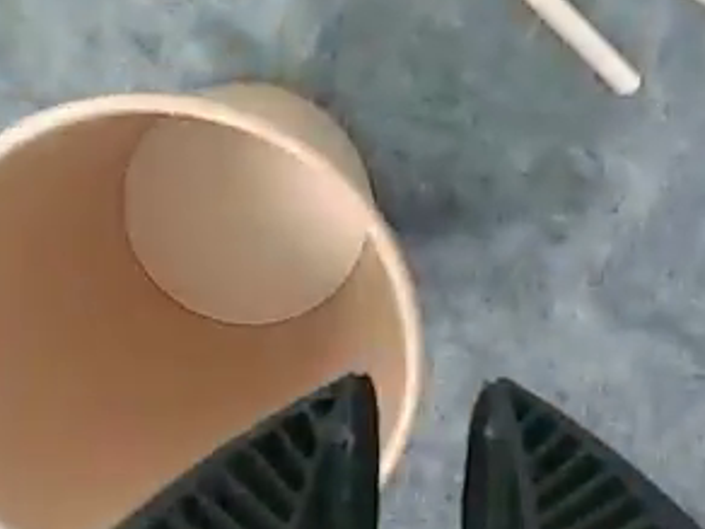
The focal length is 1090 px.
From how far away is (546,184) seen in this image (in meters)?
0.24

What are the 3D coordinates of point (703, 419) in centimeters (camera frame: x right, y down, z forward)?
(8.2, 3.6, 25.1)

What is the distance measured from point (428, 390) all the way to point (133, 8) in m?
0.11

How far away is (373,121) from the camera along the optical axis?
23.6 centimetres

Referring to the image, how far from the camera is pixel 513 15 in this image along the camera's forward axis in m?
0.23

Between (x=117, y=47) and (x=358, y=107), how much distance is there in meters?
0.05

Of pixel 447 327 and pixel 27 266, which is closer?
pixel 27 266

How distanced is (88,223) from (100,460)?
52 mm

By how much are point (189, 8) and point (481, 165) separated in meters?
0.07

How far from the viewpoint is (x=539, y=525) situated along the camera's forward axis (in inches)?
4.20

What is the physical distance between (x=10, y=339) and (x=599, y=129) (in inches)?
4.95

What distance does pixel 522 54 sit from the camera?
9.04 inches

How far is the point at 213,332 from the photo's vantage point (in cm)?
24.9

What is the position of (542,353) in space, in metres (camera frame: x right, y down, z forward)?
(0.043, 0.021, 0.249)

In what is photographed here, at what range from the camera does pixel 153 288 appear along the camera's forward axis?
249 mm

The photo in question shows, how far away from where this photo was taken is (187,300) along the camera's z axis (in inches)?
9.91

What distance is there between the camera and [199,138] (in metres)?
0.24

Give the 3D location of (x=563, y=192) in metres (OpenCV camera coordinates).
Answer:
(0.046, -0.016, 0.238)

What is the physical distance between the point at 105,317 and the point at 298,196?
0.05m
